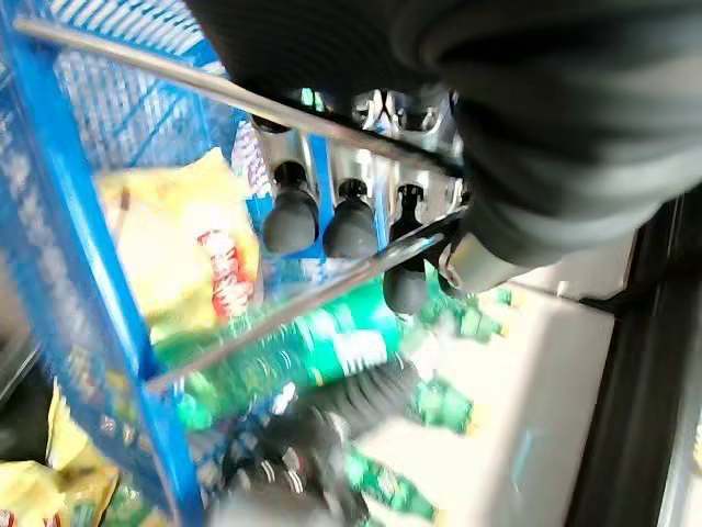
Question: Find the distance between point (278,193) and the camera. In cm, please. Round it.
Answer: I'd estimate 13 centimetres.

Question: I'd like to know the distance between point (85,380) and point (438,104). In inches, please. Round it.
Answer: Close to 9 inches.

